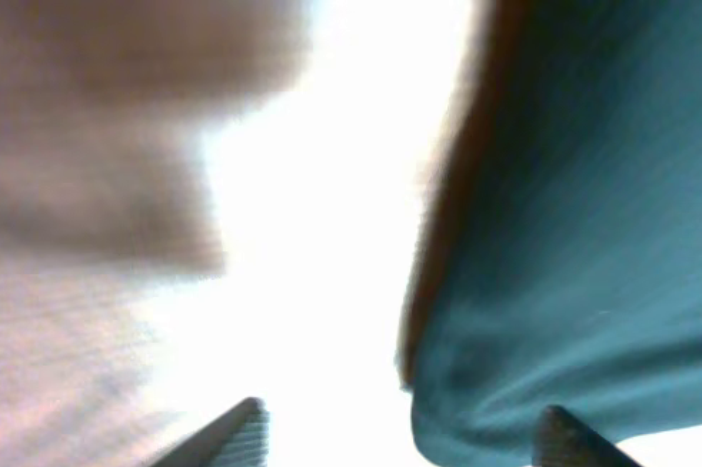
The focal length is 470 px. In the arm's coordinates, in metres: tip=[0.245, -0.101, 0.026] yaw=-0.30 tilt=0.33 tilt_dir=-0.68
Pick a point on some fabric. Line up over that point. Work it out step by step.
Fabric: at (648, 306)
Where the gripper would land: (362, 311)
Error right in the picture ≈ 0.086 m
Error up in the picture ≈ -0.009 m
Picture right, in the arm's axes = (cos(yaw), sin(yaw)) = (cos(-0.30), sin(-0.30)) = (0.955, -0.296)
Picture up, in the arm's axes = (-sin(yaw), cos(yaw)) = (0.296, 0.955)
Move = error right × picture right + error up × picture up = 0.086 × (0.955, -0.296) + (-0.009) × (0.296, 0.955) = (0.079, -0.034) m
New position = tip + move = (0.245, -0.101) + (0.079, -0.034) = (0.324, -0.135) m
Length of the move = √(0.079² + (-0.034)²) = 0.086 m
Already lined up (within 0.02 m)? 0.086 ≥ 0.02, so no
